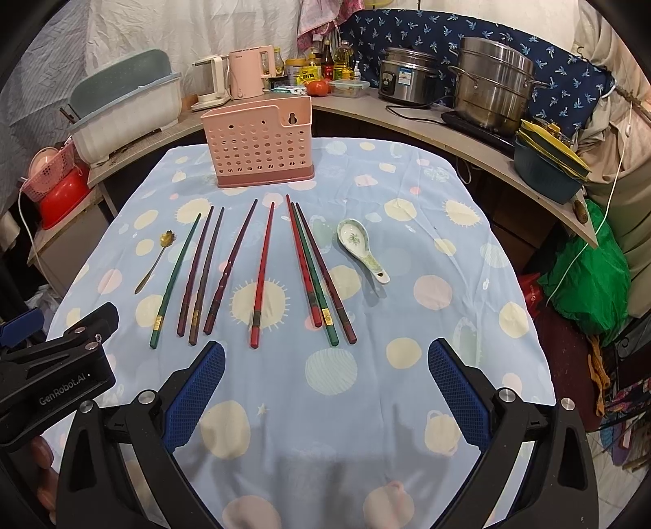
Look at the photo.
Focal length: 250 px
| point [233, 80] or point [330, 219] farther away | point [233, 80] |
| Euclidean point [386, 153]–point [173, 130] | 63.4 cm |
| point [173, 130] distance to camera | 57.8 cm |
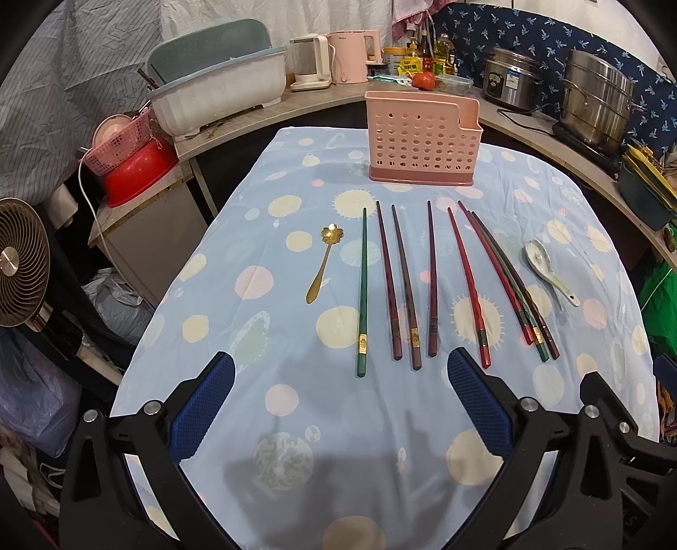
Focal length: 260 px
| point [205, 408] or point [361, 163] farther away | point [361, 163] |
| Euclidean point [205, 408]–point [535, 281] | 35.4 cm |
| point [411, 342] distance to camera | 23.4 cm |
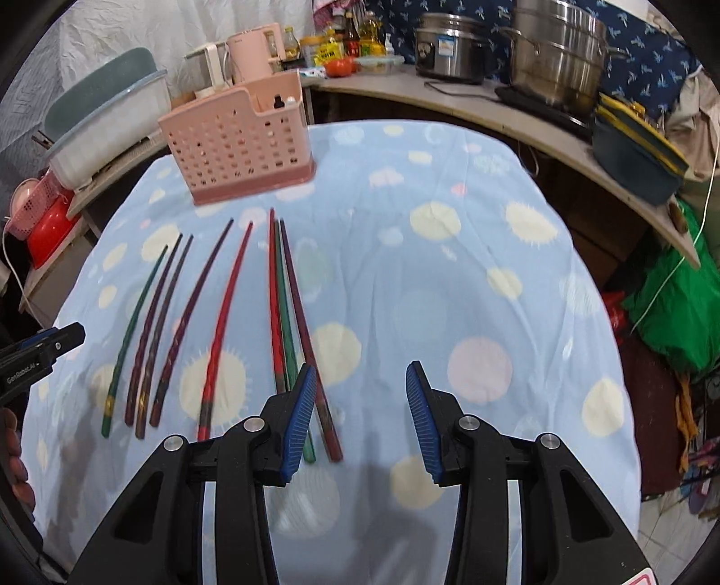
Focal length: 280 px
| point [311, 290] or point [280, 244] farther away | point [280, 244] |
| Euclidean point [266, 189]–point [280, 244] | 11.7 cm |
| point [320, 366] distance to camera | 19.0 cm |
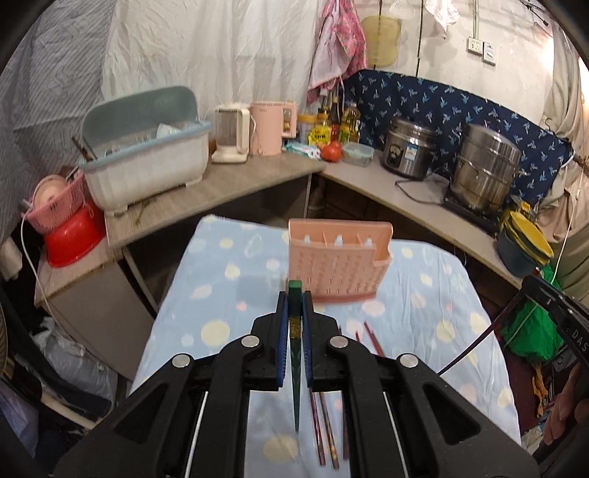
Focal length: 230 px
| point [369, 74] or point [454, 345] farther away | point [369, 74] |
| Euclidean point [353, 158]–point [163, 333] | 97.7 cm |
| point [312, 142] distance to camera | 105.1 cm |
